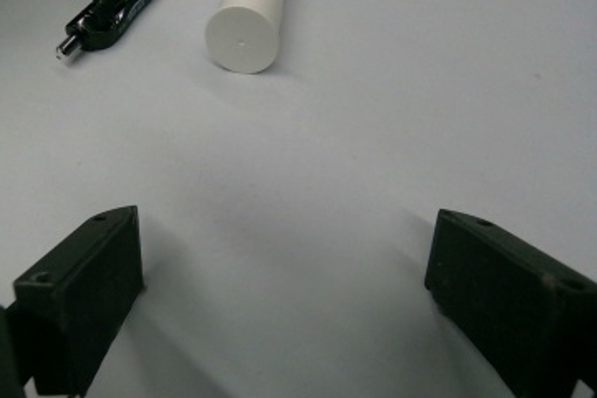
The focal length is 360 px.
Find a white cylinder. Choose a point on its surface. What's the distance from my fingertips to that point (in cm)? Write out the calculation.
Where the fingertips would meet: pixel (276, 226), depth ≈ 11.2 cm
White cylinder: pixel (242, 32), depth ≈ 12.3 cm
Forward = object depth − fingertip depth = 12.3 − 11.2 = 1.1 cm
Right of the fingertips ≈ -1.1 cm
Down from the fingertips ≈ -6.6 cm
Straight-line distance = √(forward² + right² + down²) = √(1.1² + (-1.1)² + (-6.6)²) = 6.8 cm
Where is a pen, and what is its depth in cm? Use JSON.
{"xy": [98, 25], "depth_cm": 14.1}
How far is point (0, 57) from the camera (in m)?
0.14
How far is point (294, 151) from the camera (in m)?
0.12
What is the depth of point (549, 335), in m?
0.06
